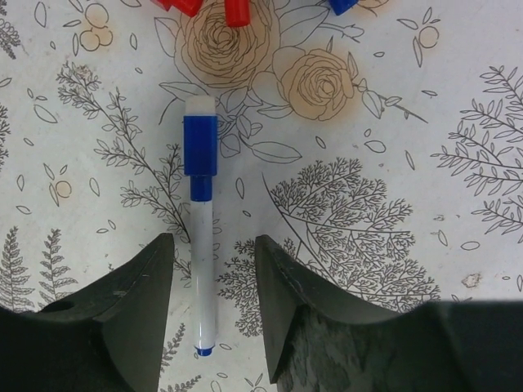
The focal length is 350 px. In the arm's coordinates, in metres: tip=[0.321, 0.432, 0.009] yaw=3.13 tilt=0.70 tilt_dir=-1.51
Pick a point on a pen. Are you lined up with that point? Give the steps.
Pen: at (201, 114)
Where the gripper would land, going straight down: (214, 243)
Error right in the image: about -0.004 m
Error up in the image: about 0.052 m
Image right, in the arm's axes = (cos(yaw), sin(yaw)) = (cos(3.13), sin(3.13)) = (-1.000, 0.012)
Image up, in the arm's axes = (-sin(yaw), cos(yaw)) = (-0.012, -1.000)
Move = error right * image right + error up * image up = -0.004 * (-1.000, 0.012) + 0.052 * (-0.012, -1.000) = (0.003, -0.052) m
Goal = tip + move = (0.321, 0.432) + (0.003, -0.052) = (0.324, 0.380) m
Distance to move = sqrt(0.003^2 + (-0.052)^2) = 0.052 m
Lined up (within 0.02 m)? 0.052 >= 0.02, so no
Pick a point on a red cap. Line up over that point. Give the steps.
Red cap: at (234, 20)
Where the gripper would land, going straight down: (214, 243)
Error right in the image: about 0.009 m
Error up in the image: about 0.086 m
Image right, in the arm's axes = (cos(yaw), sin(yaw)) = (cos(3.13), sin(3.13)) = (-1.000, 0.012)
Image up, in the arm's axes = (-sin(yaw), cos(yaw)) = (-0.012, -1.000)
Move = error right * image right + error up * image up = 0.009 * (-1.000, 0.012) + 0.086 * (-0.012, -1.000) = (-0.010, -0.086) m
Goal = tip + move = (0.321, 0.432) + (-0.010, -0.086) = (0.311, 0.346) m
Distance to move = sqrt((-0.010)^2 + (-0.086)^2) = 0.087 m
Lined up already (within 0.02 m)? 0.087 >= 0.02, so no
